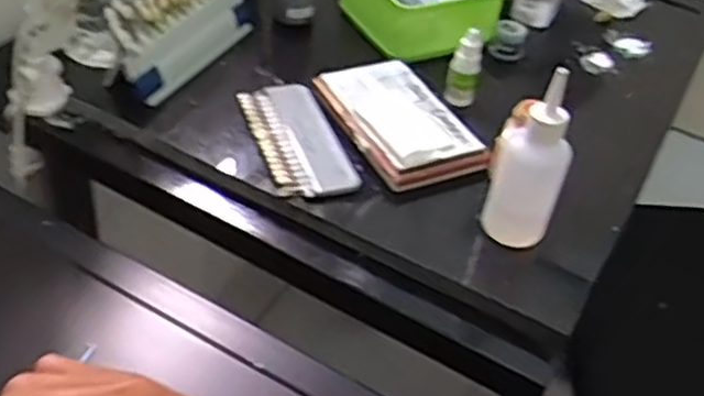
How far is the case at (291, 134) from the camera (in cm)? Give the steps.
Endpoints: (274, 86), (324, 198)
Physical size ≈ 10.7 cm
Apparent size = √((324 - 274)² + (198 - 86)²) = 123 px
Focal length ≈ 790 px
Depth = focal length · physical size / apparent size = 790 · 10.7 / 123 = 68.7 cm
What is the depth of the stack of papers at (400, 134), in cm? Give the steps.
Endpoints: (313, 79), (489, 162)
Physical size ≈ 17.1 cm
Apparent size = √((489 - 313)² + (162 - 79)²) = 195 px
Depth = focal length · physical size / apparent size = 790 · 17.1 / 195 = 69.3 cm
